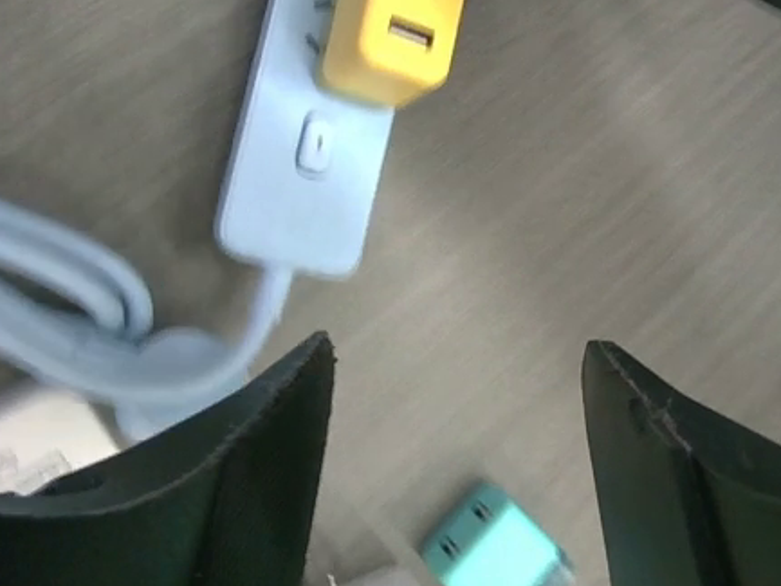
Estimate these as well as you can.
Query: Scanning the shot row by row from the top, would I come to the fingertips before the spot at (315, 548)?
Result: yes
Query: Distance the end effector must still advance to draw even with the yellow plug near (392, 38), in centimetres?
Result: 7.5 centimetres
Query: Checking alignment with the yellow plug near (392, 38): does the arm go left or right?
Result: left
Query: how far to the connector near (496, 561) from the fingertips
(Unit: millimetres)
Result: 149 millimetres
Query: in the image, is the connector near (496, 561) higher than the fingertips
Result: no
